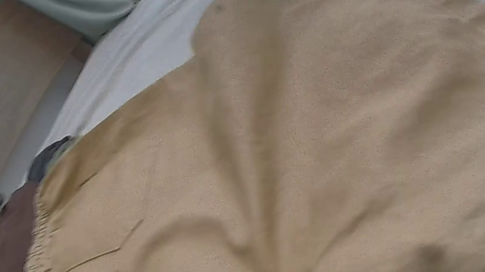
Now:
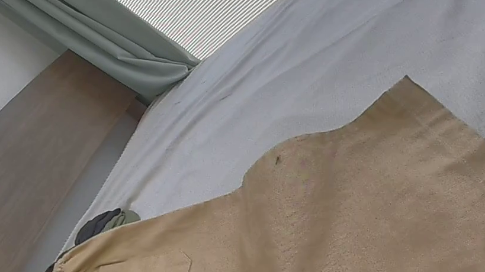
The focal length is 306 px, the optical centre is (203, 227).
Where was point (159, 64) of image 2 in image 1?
[103, 0]
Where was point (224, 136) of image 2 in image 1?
[171, 43]
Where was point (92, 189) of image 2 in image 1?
[42, 133]
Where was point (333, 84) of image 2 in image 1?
out of view
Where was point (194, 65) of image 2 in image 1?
out of view
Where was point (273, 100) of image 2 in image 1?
hidden
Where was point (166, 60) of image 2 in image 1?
out of view
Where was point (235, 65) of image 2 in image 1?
out of view
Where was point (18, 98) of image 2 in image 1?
out of view
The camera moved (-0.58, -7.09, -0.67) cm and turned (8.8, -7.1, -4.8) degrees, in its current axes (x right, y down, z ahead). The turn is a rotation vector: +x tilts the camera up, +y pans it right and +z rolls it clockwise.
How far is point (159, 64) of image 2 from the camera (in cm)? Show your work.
Match in image 1: (103, 0)
Lens distortion: too large to triangulate
Depth ≈ 116.1 cm
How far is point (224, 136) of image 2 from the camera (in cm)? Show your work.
Match in image 1: (171, 43)
Lens distortion: too large to triangulate
Depth ≈ 48.0 cm
